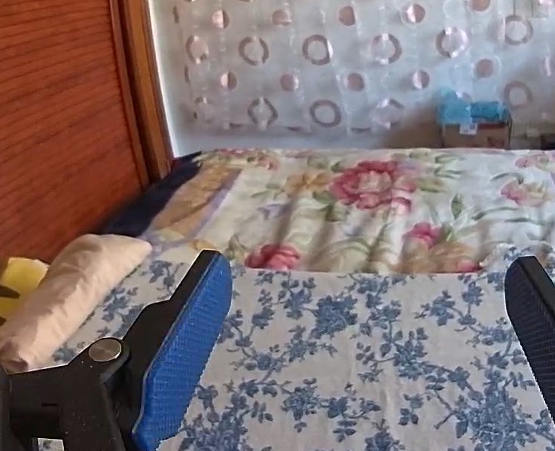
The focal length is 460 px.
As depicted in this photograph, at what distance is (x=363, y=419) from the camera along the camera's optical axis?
1.205 feet

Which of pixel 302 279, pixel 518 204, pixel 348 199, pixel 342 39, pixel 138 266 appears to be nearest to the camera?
pixel 302 279

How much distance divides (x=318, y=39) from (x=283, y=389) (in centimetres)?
195.1

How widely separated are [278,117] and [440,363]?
6.703ft

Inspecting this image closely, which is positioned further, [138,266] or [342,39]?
[342,39]

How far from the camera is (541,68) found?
5.807ft

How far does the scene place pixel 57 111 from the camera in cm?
113.6

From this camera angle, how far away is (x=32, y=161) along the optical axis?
3.511ft

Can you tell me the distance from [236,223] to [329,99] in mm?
1169

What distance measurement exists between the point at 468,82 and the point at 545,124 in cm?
43.0

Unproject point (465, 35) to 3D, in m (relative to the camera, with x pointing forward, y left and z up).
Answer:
(1.845, -0.837, 0.852)

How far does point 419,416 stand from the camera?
14.00 inches

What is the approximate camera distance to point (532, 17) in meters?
1.681

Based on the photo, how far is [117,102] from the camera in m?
1.379

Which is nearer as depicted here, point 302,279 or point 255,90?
point 302,279

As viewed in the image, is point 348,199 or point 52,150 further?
point 348,199

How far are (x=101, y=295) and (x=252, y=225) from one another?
717 millimetres

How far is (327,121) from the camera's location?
2252mm

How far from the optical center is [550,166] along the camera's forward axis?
126.4cm

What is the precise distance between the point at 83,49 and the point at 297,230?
2.616 ft

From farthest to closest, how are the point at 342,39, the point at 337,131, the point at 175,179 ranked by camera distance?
the point at 337,131 > the point at 342,39 > the point at 175,179

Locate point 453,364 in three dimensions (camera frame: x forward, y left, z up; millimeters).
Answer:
(396, -155, -134)

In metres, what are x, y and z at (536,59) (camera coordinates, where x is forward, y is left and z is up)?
(1.759, -1.161, 0.729)
